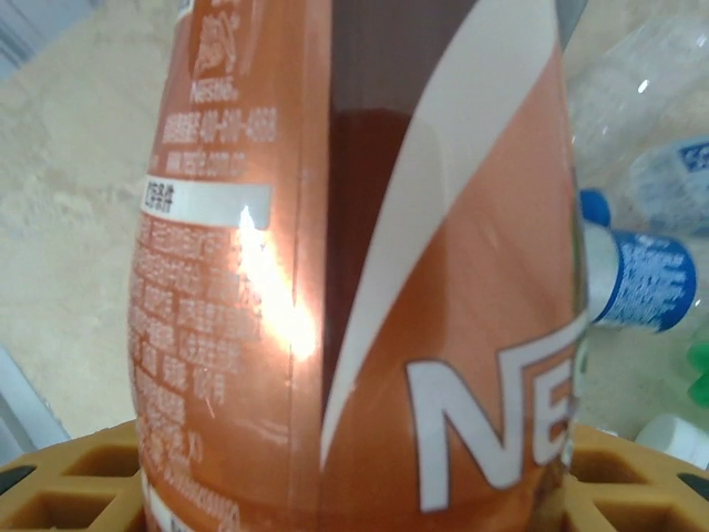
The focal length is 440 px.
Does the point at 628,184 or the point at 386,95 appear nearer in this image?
the point at 386,95

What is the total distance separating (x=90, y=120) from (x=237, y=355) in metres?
0.45

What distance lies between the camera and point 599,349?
0.27 meters

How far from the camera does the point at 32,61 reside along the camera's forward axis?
45.3 centimetres

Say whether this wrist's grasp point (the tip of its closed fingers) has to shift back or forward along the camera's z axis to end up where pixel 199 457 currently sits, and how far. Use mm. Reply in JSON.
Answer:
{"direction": "back", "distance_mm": 41}

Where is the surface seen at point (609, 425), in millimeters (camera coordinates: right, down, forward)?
(153, 96, 257)

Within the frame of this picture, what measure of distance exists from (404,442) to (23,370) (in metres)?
0.37

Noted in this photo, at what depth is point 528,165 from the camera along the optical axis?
0.06m

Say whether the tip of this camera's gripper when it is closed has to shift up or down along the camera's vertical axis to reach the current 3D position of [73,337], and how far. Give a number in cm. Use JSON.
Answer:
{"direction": "down", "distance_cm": 2.2}

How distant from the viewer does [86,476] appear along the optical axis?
0.207 feet

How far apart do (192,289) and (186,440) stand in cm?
1.9

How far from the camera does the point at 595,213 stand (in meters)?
0.27

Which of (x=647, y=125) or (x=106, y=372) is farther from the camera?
(x=106, y=372)

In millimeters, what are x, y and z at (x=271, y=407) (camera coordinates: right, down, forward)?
(-9, 17, 50)

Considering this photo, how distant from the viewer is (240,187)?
52mm

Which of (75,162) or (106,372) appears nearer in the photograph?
(106,372)

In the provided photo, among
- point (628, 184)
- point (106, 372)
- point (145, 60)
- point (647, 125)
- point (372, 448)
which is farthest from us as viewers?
point (145, 60)

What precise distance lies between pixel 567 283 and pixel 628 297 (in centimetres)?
20.6

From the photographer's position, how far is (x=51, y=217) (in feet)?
1.22

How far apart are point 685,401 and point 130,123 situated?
1.564ft

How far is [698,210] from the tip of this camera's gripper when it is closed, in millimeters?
260

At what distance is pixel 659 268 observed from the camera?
226 mm

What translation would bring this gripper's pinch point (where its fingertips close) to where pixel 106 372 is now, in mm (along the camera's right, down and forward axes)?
(-177, 45, 218)

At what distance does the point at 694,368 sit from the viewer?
262mm

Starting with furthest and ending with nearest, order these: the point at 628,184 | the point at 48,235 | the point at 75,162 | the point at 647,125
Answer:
1. the point at 75,162
2. the point at 48,235
3. the point at 647,125
4. the point at 628,184

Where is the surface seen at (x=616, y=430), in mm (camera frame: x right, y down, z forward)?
(156, 99, 255)

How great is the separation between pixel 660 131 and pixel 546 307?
1.176 feet
